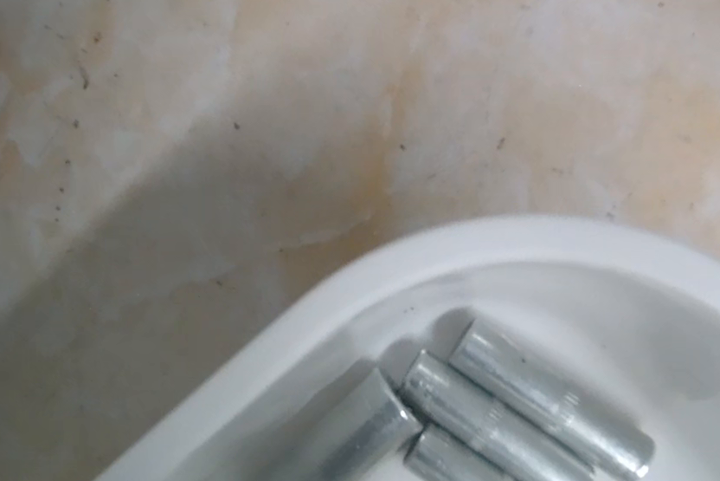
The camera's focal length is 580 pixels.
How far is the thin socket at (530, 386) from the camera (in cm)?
13.0
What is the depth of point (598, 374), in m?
0.14
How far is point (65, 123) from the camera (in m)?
0.15
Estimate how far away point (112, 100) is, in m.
0.15
